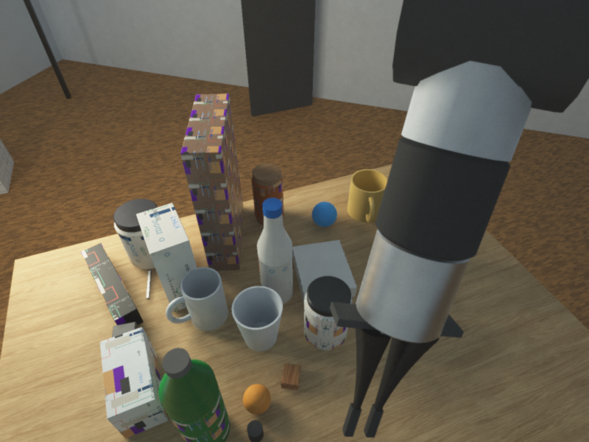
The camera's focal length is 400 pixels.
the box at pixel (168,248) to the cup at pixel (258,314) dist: 0.199 m
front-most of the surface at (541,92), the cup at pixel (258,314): the surface at (541,92)
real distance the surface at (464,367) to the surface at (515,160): 2.262 m
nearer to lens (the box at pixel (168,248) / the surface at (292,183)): the box at pixel (168,248)
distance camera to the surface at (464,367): 0.663 m
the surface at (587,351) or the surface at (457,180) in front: the surface at (457,180)
